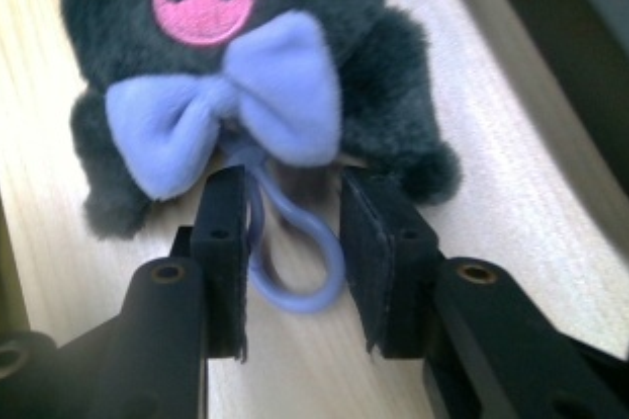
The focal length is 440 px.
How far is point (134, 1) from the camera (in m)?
0.09
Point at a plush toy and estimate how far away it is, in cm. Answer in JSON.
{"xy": [239, 39], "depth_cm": 8.9}
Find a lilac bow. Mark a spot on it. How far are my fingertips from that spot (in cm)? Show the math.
Where the fingertips would meet: at (290, 209), depth ~ 11.2 cm
Lilac bow: at (274, 92), depth ~ 9.0 cm
Ahead = object depth - fingertip depth = 9.0 - 11.2 = -2.2 cm
Right of the fingertips ~ -0.5 cm
Down from the fingertips ~ -2.6 cm
Distance = sqrt(ahead**2 + right**2 + down**2) = sqrt((-2.2)**2 + (-0.5)**2 + (-2.6)**2) = 3.4 cm
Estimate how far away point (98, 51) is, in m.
0.10
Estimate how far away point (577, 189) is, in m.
0.10
